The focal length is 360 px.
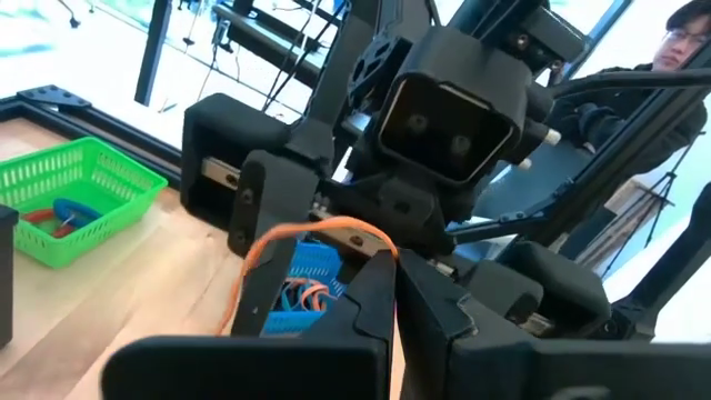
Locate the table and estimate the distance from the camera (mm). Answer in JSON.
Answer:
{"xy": [122, 283], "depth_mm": 382}

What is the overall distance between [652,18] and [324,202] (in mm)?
3367

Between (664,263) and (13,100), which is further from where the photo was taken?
(664,263)

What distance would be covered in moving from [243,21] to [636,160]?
0.890 meters

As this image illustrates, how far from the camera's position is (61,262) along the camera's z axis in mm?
357

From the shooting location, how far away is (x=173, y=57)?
2.232 meters

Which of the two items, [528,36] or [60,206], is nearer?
[528,36]

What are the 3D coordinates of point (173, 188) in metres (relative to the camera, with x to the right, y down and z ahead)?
(-0.275, -0.023, 0.533)

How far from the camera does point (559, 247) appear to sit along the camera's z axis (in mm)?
524

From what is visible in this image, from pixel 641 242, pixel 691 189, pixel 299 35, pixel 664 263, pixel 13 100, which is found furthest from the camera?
pixel 641 242

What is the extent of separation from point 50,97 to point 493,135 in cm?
64.1

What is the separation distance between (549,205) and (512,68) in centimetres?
41.7

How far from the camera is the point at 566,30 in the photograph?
0.518 ft

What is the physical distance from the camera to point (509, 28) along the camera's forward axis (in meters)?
0.163

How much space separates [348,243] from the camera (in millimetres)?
165

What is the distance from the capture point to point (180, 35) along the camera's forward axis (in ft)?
7.090

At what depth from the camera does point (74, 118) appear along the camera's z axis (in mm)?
529

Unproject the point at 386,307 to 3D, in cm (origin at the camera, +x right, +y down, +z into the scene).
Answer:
(0.5, 2.0, 6.9)
